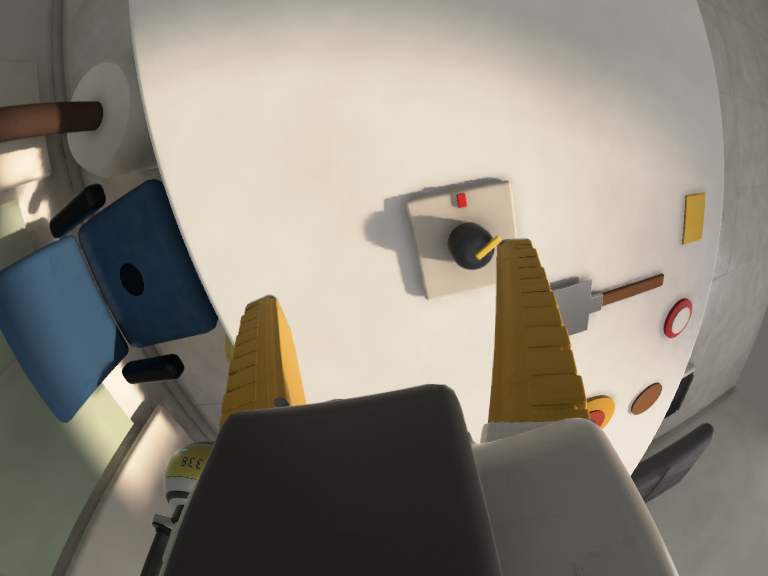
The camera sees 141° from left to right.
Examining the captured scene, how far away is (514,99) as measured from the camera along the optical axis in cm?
29.6

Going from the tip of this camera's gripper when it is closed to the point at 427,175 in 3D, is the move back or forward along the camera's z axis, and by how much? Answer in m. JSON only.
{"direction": "forward", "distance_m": 0.168}

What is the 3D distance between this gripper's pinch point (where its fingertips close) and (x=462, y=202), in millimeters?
211

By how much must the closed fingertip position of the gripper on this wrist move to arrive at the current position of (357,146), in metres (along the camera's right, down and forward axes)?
(-0.032, -0.159, 0.153)

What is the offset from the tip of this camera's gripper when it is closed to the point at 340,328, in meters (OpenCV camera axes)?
(-0.062, 0.055, 0.253)

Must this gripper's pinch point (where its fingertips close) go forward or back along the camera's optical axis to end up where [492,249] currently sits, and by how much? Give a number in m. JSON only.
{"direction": "forward", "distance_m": 0.162}

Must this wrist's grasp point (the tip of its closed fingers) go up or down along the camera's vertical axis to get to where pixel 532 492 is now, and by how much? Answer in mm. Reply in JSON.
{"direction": "down", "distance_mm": 29}

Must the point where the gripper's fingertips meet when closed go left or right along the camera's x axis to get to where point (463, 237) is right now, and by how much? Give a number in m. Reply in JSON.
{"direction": "right", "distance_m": 0.083}

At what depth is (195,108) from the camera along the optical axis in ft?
0.952

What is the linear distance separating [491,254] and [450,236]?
0.170 feet

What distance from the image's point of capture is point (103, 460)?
762mm

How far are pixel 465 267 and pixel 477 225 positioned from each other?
50mm

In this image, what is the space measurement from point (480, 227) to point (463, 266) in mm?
48

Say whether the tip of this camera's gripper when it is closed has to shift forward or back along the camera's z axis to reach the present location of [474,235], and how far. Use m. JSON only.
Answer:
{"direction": "forward", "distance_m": 0.154}

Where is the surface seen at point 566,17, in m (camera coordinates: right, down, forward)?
(0.231, -0.343, 0.239)

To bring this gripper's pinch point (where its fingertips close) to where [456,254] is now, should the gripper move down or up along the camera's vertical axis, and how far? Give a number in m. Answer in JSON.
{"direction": "up", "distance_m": 0.038}

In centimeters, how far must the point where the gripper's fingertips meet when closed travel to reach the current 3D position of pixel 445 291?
23.0

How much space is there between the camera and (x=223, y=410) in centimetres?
8.4

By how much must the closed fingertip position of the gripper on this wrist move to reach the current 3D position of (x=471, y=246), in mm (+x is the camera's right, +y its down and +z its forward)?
(92, -46, 157)

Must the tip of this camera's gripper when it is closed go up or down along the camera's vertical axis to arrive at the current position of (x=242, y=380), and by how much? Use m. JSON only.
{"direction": "down", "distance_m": 0.031}
